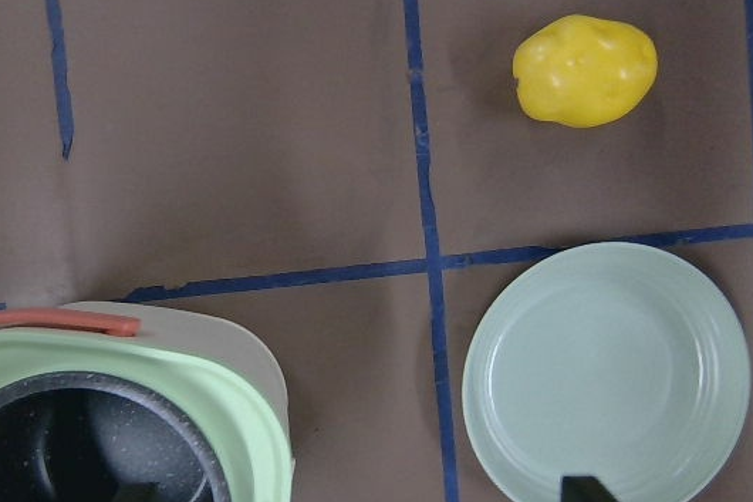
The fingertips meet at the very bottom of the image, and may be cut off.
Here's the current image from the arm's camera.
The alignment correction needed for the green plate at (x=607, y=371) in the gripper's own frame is 20 cm right and 5 cm down.
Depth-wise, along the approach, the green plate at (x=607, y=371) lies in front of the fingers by 30 cm.
